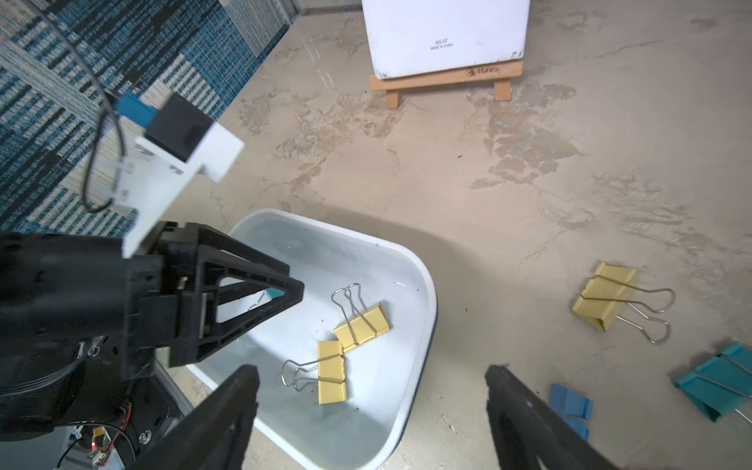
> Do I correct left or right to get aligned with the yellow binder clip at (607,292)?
right
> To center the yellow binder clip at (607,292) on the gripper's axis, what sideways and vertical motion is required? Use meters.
right by 0.196 meters, then down by 0.052 meters
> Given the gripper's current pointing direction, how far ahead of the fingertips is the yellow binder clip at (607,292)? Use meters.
0.116 meters
